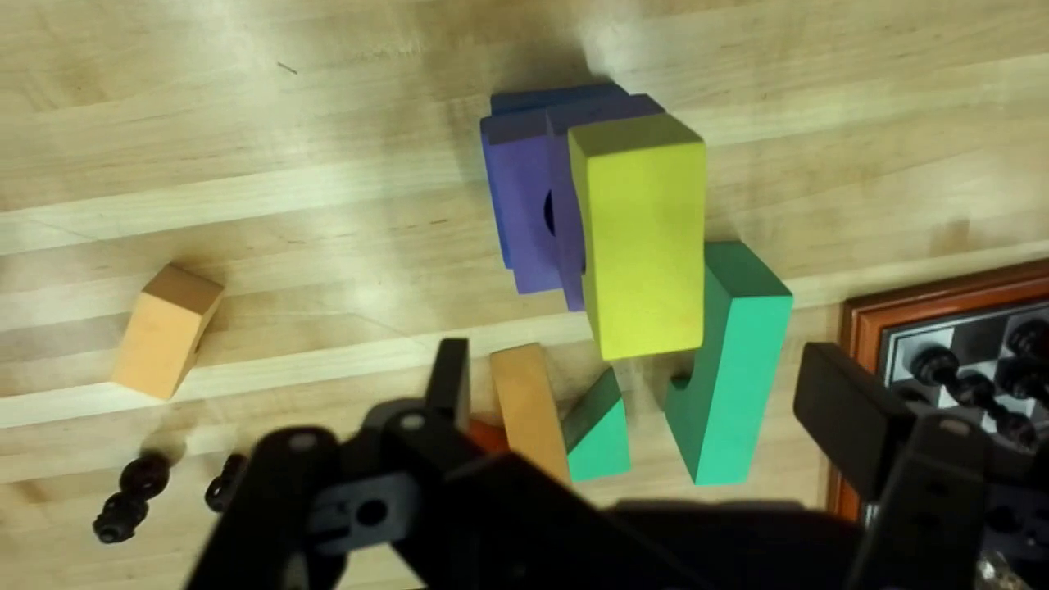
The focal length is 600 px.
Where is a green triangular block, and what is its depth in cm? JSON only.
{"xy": [603, 447], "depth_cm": 43.4}
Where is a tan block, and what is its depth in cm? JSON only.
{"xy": [529, 401], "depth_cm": 41.8}
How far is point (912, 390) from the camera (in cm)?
45.0
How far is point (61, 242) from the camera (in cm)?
37.1
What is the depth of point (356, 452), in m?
0.11
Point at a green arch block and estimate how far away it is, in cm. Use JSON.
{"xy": [742, 386], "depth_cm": 36.3}
